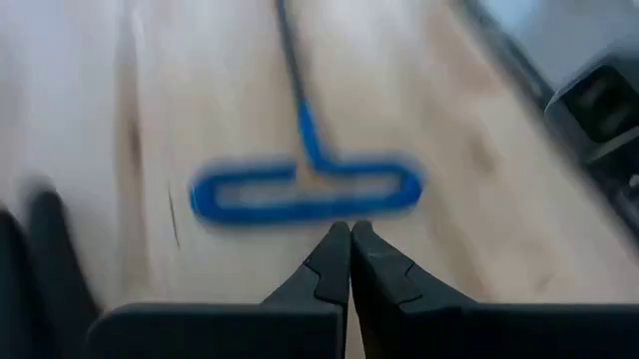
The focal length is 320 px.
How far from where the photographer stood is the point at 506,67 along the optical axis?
0.754 feet

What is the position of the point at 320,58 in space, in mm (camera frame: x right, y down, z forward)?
(0, -74, 193)

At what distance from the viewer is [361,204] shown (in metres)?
0.150

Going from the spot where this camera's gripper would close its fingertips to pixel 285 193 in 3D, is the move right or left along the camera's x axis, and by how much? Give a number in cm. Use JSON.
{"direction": "left", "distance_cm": 2.6}

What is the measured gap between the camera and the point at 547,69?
0.234m

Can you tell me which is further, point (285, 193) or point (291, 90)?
point (291, 90)

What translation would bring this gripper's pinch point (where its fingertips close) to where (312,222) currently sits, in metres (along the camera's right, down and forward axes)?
(-0.014, -0.002, 0.031)

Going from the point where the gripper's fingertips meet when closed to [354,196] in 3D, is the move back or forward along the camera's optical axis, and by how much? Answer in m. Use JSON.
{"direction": "forward", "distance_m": 0.042}

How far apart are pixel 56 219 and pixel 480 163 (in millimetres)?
197

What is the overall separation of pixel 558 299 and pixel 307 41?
0.191 meters

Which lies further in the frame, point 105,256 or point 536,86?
point 536,86

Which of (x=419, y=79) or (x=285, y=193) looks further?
(x=419, y=79)

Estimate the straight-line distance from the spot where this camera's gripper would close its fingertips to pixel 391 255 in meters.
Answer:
0.031

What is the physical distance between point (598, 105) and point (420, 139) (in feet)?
0.325

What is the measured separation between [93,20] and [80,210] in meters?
0.112

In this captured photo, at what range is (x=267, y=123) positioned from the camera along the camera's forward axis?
0.161 meters

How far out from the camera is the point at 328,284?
64 mm

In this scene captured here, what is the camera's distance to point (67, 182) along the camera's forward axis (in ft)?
0.414

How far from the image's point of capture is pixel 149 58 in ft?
0.543

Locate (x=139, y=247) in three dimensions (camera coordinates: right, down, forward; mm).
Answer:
(-68, 25, 120)

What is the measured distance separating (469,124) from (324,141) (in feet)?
0.305

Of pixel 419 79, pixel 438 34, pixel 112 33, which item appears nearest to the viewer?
pixel 112 33

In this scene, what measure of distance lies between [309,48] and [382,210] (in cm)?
11.0

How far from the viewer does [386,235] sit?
0.145 meters

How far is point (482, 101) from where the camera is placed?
20.6 centimetres

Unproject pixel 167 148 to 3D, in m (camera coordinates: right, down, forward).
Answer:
(-0.068, -0.015, 0.143)

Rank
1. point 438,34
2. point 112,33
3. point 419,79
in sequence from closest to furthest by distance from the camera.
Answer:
point 112,33
point 419,79
point 438,34
